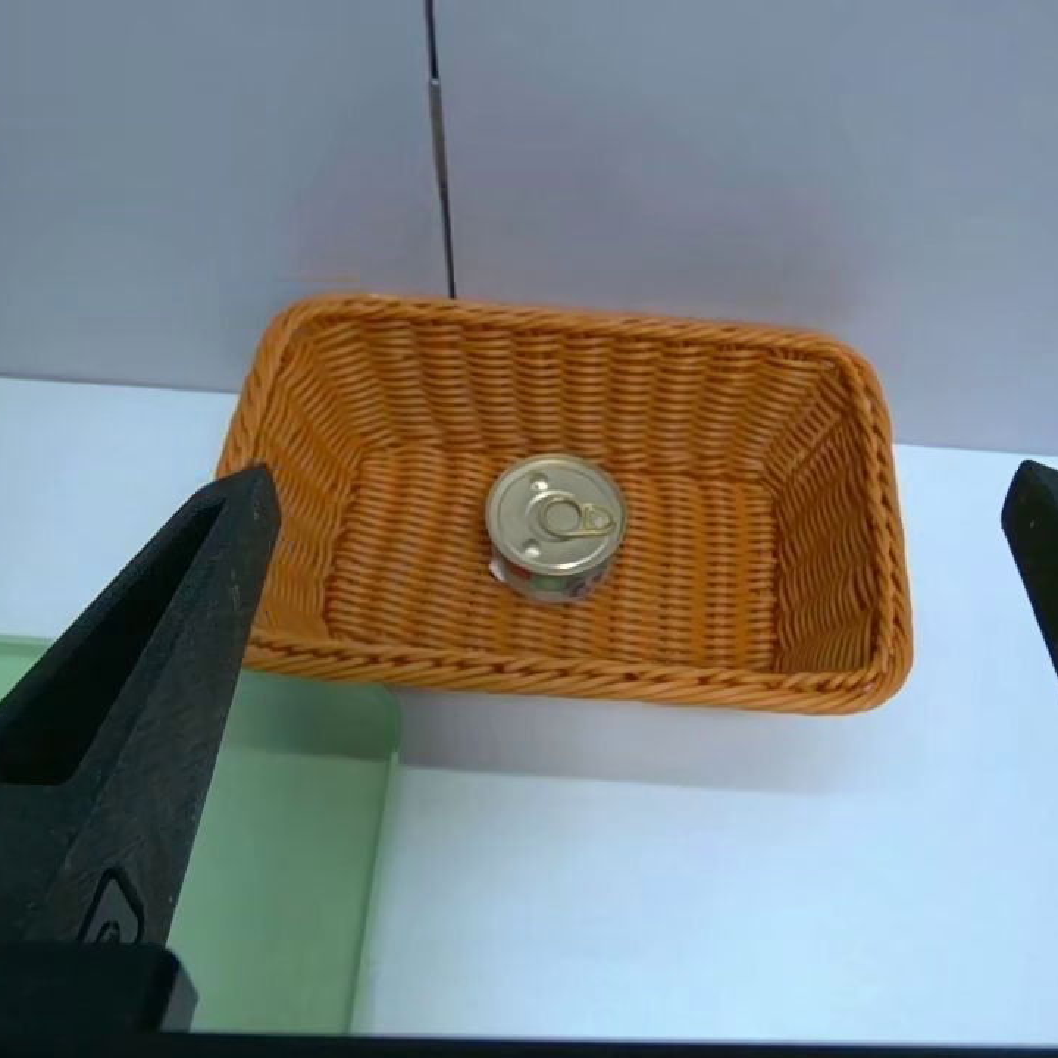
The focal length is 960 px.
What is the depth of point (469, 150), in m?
0.398
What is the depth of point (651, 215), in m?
0.420
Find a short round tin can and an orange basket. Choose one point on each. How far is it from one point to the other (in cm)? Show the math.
Short round tin can: pixel (557, 504), depth: about 45.9 cm
Orange basket: pixel (407, 391), depth: about 49.7 cm
Difference across the image: about 9.8 cm
Depth difference = 49.7 - 45.9 = 3.8 cm
Total distance = sqrt(difference across the image^2 + depth difference^2) = sqrt(9.8^2 + 3.8^2) = 10.5 cm
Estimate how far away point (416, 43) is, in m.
0.359
